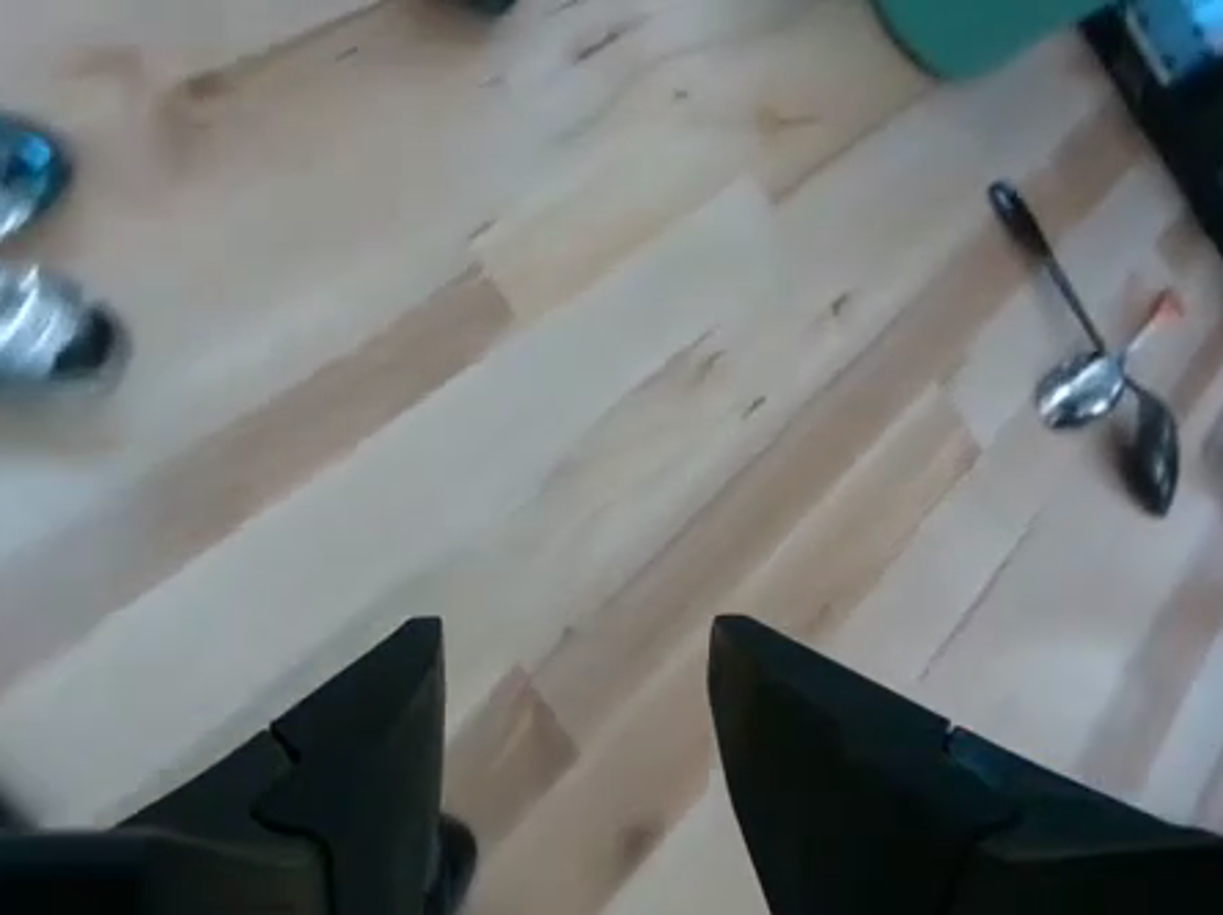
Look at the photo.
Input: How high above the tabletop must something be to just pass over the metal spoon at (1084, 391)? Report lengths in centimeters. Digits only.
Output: 1.6
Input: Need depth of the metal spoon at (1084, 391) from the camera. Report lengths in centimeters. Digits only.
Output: 46.3
